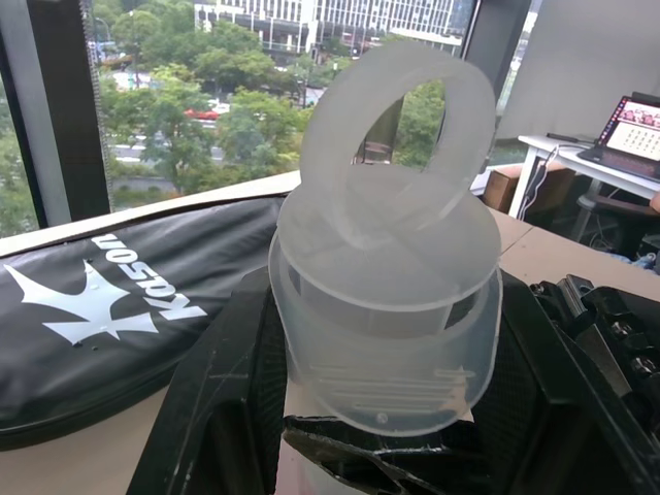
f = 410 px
### What's the distance from my viewpoint to point x=138, y=363 (inches)?
10.5 in

### Farther one, point x=515, y=350 or point x=15, y=43?
point x=15, y=43

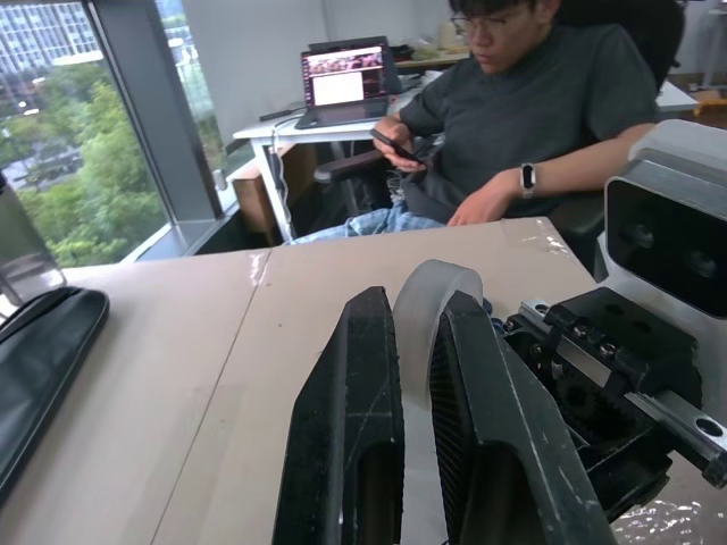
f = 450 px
### What's the distance from my viewpoint to point x=467, y=143 (inches)?
38.9 in

### Farther one, point x=424, y=379 or point x=511, y=134?
point x=511, y=134

